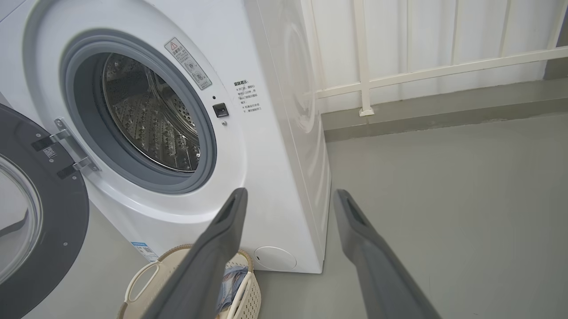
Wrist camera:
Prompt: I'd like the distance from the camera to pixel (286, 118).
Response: around 14.3 inches

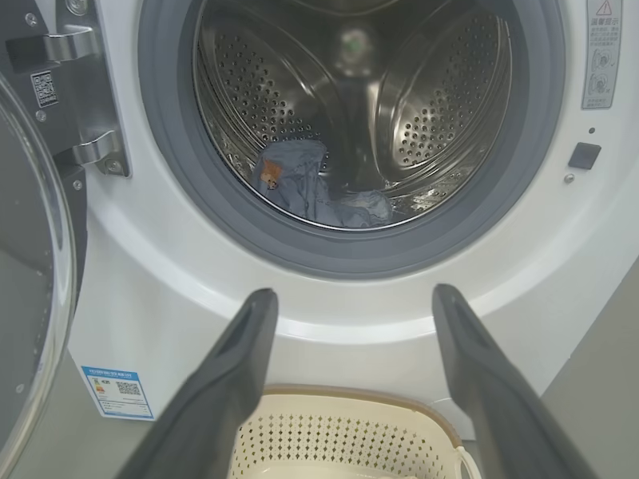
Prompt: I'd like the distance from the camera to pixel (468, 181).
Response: around 14.6 inches

